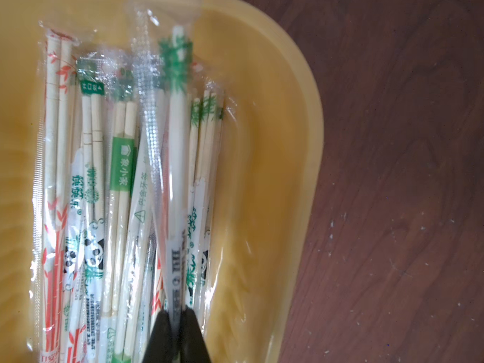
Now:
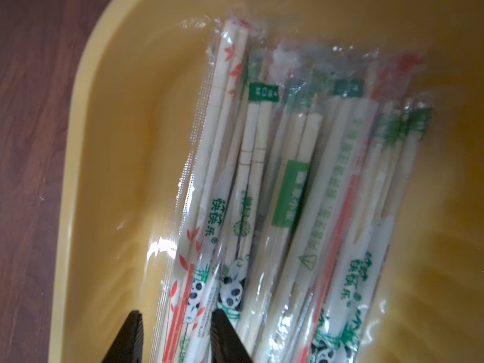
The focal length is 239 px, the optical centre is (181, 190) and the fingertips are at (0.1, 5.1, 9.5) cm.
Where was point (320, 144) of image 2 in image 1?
[138, 124]
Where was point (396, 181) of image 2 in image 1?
[203, 151]
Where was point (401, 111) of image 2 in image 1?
[200, 99]
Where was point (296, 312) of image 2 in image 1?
[141, 262]
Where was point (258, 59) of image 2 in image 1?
[84, 63]
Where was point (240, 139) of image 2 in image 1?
[81, 125]
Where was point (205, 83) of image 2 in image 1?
[43, 82]
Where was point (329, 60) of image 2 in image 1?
[135, 63]
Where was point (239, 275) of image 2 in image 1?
[97, 237]
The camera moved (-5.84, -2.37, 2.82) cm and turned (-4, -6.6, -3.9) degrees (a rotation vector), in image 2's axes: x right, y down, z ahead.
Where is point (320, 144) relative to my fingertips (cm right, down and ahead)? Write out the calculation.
Same point in image 1: (138, 124)
Lens distortion: small
Corrected for the turn = (138, 124) rotated by (4, 6.6, 3.9) degrees = (170, 105)
Parallax in x = 170 - 320 = -150 px
Pixels from centre = 170 - 181 = -11 px
Depth = (focal length * move right - pixels from centre * move ahead) / parallax = (239 * (-5.84) - (-11) * 2.82) / (-150) = (-1395.76 - (-31.02)) / (-150) = -1364.74 / (-150) = 9.1 cm
Right of the camera: about 5.3 cm
Down from the camera: about -1.6 cm
From the fingertips = (right, down, depth) - fingertips = (5.3, -1.6, 9.1) - (0.1, 5.1, 9.5) = (5.2, -6.7, -0.4) cm
Is that point where the fingertips would close? no
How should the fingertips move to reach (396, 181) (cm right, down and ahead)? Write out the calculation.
Same point in image 1: (203, 151)
Lens distortion: small
Corrected for the turn = (203, 151) rotated by (4, 6.6, 3.9) degrees = (235, 135)
Parallax in x = 235 - 396 = -161 px
Pixels from centre = 235 - 181 = 54 px
Depth = (focal length * move right - pixels from centre * move ahead) / parallax = (239 * (-5.84) - 54 * 2.82) / (-161) = (-1395.76 - 152.28) / (-161) = -1548.04 / (-161) = 9.6 cm
Right of the camera = (x - centre x) * depth / focal length = (396 - 181) * 9.6 / 239 = 8.6 cm
Down from the camera = (y - centre y) * depth / focal length = (181 - 190) * 9.6 / 239 = -0.4 cm
From the fingertips = (right, down, depth) - fingertips = (8.6, -0.4, 9.6) - (0.1, 5.1, 9.5) = (8.5, -5.5, 0.1) cm
Is that point where the fingertips would close? no
